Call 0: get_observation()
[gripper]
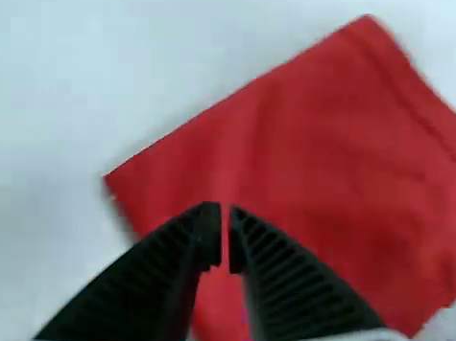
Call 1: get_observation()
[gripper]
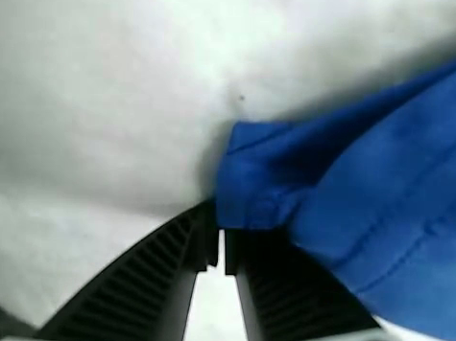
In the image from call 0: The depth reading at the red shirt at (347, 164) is 238 mm.
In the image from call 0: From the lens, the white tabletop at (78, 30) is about 257 mm away.
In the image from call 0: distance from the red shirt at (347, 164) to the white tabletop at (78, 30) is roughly 175 mm
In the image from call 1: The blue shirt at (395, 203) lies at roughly 106 mm from the camera.
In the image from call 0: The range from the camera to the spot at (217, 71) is 252 mm.
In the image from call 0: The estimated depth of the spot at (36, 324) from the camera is 237 mm.
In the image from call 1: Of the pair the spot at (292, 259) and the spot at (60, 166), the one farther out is the spot at (60, 166).
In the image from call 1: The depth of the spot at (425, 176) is 103 mm.
